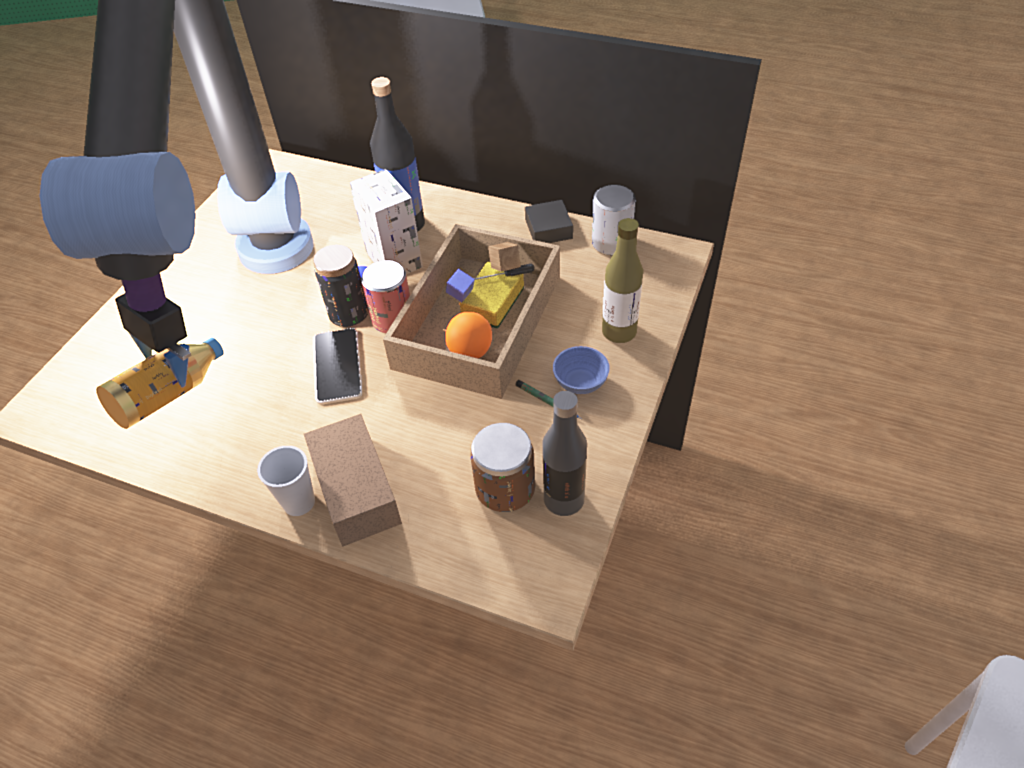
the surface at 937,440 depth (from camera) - 2.18 m
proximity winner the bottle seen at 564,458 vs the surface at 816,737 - the bottle seen at 564,458
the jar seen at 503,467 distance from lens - 1.11 m
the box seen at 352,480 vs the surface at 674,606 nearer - the box seen at 352,480
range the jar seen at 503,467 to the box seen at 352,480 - 0.22 m
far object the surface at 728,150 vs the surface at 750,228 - the surface at 750,228
